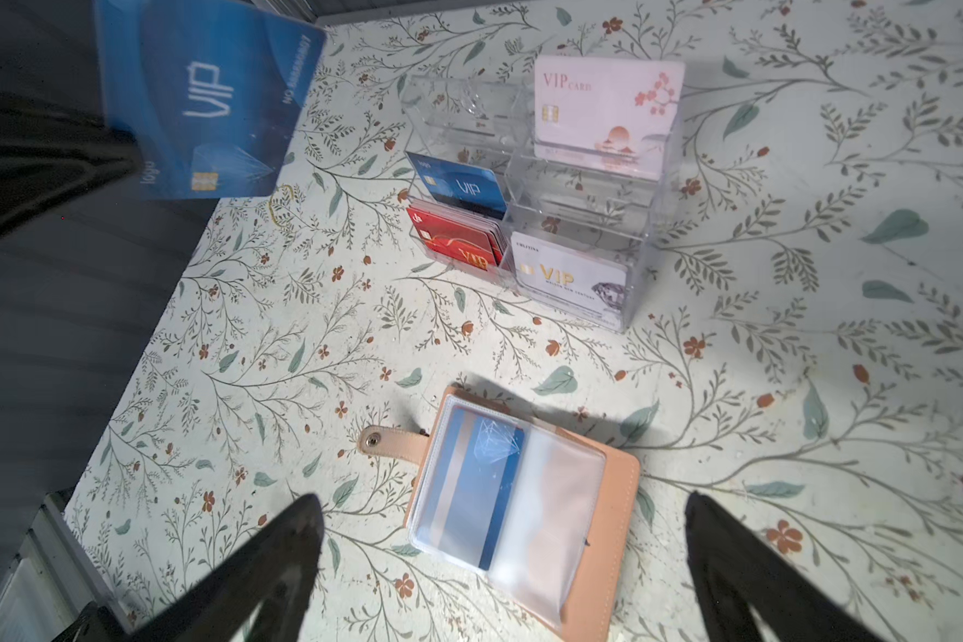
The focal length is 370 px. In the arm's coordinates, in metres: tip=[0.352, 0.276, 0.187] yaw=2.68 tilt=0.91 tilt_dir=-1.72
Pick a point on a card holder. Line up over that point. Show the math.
Card holder: at (617, 479)
Where the gripper would land: (592, 484)
Error right in the picture ≈ 0.015 m
Error up in the picture ≈ 0.003 m
Picture right, in the arm's axes = (cos(yaw), sin(yaw)) = (cos(2.68), sin(2.68)) = (-0.895, 0.445)
Picture up, in the arm's axes = (-sin(yaw), cos(yaw)) = (-0.445, -0.895)
Move = error right × picture right + error up × picture up = 0.015 × (-0.895, 0.445) + 0.003 × (-0.445, -0.895) = (-0.015, 0.004) m
Goal = tip + move = (0.352, 0.276) + (-0.015, 0.004) = (0.337, 0.280) m
Distance to move = √((-0.015)² + 0.004²) = 0.016 m
Lined up before moving (within 0.02 m)? 0.016 < 0.02, so yes
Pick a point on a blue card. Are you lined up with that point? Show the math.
Blue card: at (209, 99)
Where the gripper would land: (592, 484)
Error right in the picture ≈ -0.083 m
Error up in the picture ≈ 0.117 m
Picture right, in the arm's axes = (cos(yaw), sin(yaw)) = (cos(2.68), sin(2.68)) = (-0.895, 0.445)
Picture up, in the arm's axes = (-sin(yaw), cos(yaw)) = (-0.445, -0.895)
Move = error right × picture right + error up × picture up = -0.083 × (-0.895, 0.445) + 0.117 × (-0.445, -0.895) = (0.022, -0.142) m
Goal = tip + move = (0.352, 0.276) + (0.022, -0.142) = (0.374, 0.134) m
Distance to move = √(0.022² + (-0.142)²) = 0.144 m
Lined up (within 0.02 m)? 0.144 ≥ 0.02, so no
